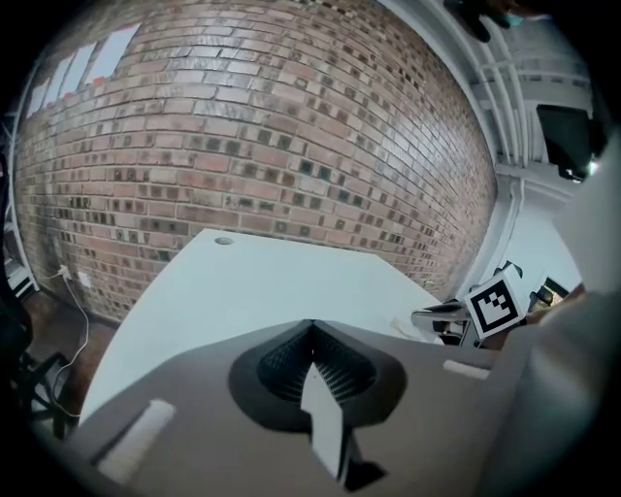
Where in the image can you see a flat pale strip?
(323, 421)

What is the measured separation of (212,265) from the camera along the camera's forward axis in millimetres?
287

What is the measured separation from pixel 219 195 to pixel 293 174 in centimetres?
26.9

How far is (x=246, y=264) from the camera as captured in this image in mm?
336

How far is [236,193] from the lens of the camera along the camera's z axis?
0.458m

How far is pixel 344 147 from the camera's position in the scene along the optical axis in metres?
0.501

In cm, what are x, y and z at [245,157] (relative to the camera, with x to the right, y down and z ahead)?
(-21.4, -29.9, 41.9)

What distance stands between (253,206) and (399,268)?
0.975 metres

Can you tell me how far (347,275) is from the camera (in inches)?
17.16

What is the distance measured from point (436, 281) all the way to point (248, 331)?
1885mm

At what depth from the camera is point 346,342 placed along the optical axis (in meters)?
0.072

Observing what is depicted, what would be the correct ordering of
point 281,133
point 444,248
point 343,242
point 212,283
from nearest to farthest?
point 212,283 < point 281,133 < point 343,242 < point 444,248

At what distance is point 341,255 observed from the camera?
582mm

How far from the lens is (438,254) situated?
1077mm

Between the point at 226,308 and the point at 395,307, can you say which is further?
the point at 395,307

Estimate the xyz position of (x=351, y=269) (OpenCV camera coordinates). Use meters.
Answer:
(0.145, 0.074, 0.487)

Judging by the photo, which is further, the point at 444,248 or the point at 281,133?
the point at 444,248

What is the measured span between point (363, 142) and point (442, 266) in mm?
1522
